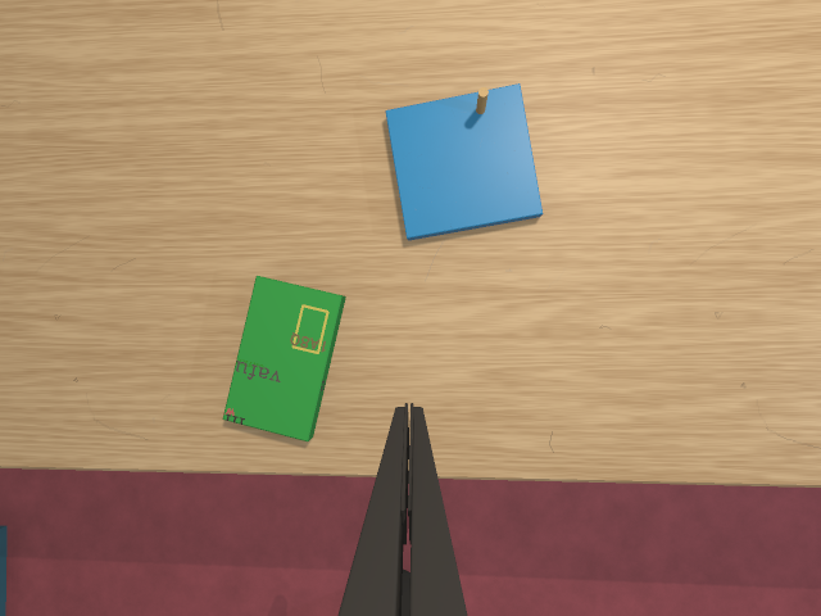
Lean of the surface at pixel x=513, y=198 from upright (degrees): 90°
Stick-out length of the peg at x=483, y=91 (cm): 2.2 cm
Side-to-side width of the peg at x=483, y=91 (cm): 0.5 cm
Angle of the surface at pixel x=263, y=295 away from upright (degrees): 90°
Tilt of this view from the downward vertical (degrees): 5°
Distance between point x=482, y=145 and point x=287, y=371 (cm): 17.2 cm
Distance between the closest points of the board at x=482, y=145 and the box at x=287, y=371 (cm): 5.0 cm
